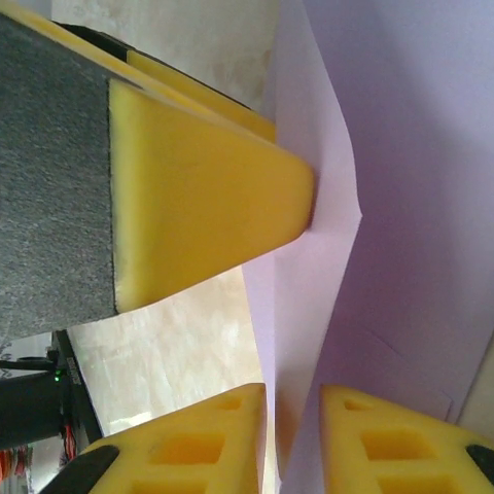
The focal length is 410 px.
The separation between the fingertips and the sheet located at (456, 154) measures 0.065 m.
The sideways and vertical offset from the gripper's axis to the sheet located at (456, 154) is 0.033 m right and 0.054 m up.
